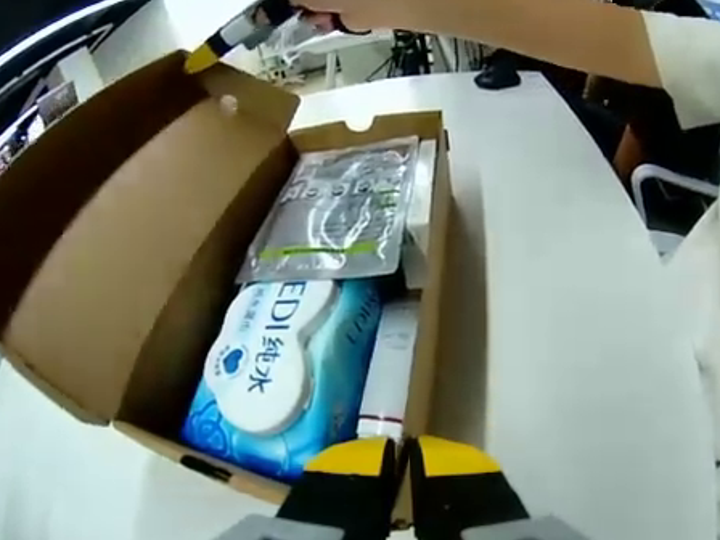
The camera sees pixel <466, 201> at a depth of 32.2 centimetres.
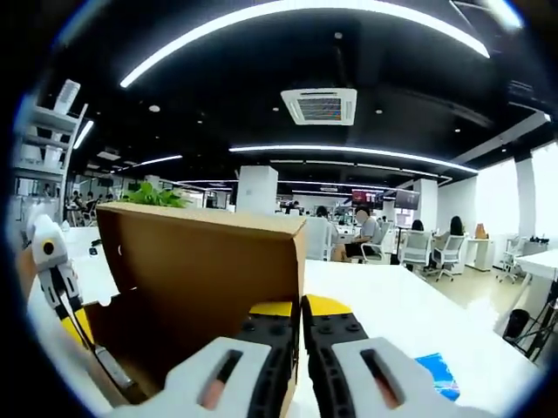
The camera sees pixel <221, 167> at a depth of 500.1 centimetres.
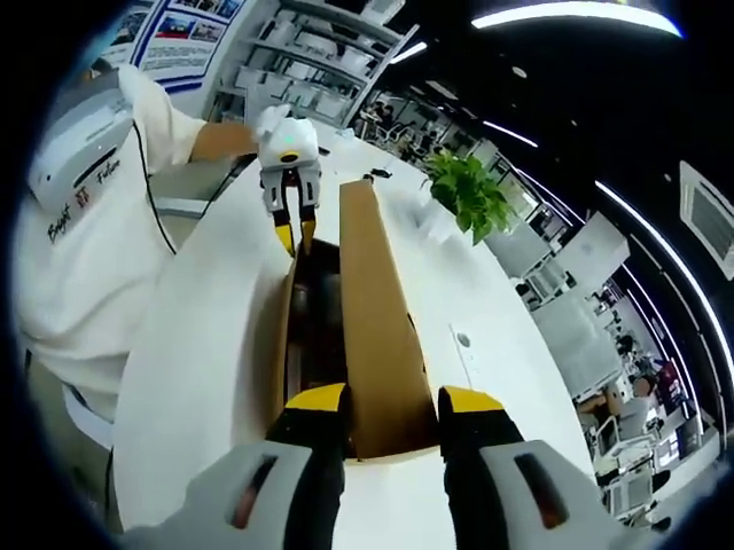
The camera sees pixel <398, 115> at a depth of 449.0 centimetres.
